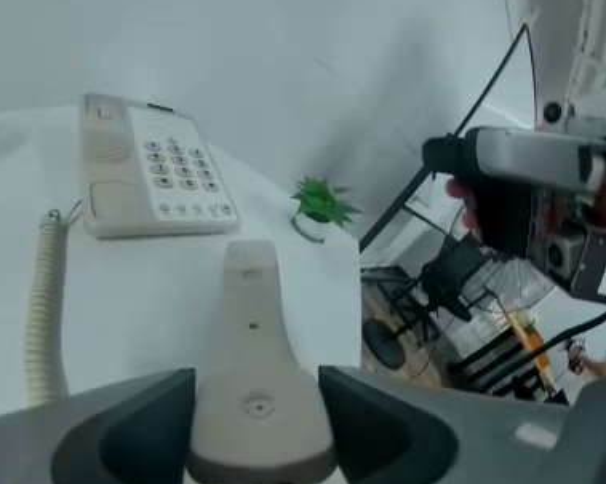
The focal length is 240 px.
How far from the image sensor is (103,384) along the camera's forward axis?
0.095 meters

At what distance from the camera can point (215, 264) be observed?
22.2cm

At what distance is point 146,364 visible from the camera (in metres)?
0.121

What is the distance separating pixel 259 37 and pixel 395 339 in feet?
5.862

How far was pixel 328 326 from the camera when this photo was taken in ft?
0.834

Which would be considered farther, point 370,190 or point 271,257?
point 370,190

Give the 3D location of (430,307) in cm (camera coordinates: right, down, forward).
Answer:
(100.8, 49.7, 180.5)

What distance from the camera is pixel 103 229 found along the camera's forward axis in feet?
0.490

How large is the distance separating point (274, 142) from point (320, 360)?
2.299 feet

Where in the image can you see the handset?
[253, 350]

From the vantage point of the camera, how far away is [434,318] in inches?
95.54

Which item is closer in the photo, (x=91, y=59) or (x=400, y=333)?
(x=91, y=59)

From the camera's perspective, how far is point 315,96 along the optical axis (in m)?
0.710

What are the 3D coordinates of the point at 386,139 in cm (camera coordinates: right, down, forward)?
(38.6, -45.8, 105.5)

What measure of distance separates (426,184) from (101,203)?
982 mm

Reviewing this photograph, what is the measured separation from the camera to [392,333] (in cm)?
168.1

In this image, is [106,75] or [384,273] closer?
[106,75]

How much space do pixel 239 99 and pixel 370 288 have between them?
1.818 m
